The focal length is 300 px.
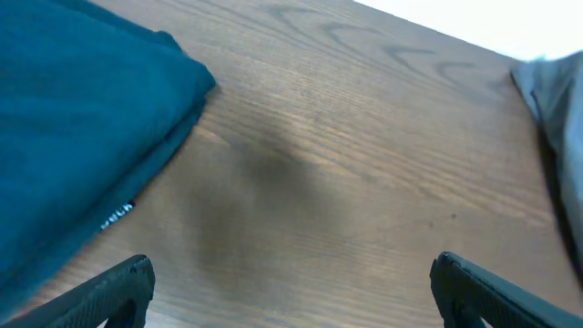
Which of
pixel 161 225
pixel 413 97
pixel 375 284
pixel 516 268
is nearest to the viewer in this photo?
pixel 161 225

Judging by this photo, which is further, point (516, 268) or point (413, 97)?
point (413, 97)

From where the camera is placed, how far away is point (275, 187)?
1.079ft

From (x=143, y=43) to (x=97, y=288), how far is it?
0.26 metres

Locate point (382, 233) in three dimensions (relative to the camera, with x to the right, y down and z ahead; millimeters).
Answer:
(100, 79, 337)

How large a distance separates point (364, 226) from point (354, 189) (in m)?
0.04

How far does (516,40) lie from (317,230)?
512 millimetres

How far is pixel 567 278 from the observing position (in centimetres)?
37.5

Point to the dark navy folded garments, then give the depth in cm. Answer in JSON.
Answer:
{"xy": [74, 118], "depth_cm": 19.7}

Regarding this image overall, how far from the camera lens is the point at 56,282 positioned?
24.2 cm

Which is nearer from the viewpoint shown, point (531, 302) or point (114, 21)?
point (531, 302)

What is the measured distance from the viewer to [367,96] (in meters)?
0.42

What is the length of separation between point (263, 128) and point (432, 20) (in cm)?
38.1

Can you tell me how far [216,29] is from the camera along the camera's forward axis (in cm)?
40.9

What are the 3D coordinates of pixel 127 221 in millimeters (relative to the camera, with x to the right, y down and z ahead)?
(-157, 54, 276)

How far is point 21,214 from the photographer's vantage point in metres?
0.16

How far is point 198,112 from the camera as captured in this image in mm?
325

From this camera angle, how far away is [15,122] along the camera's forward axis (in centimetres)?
17.7
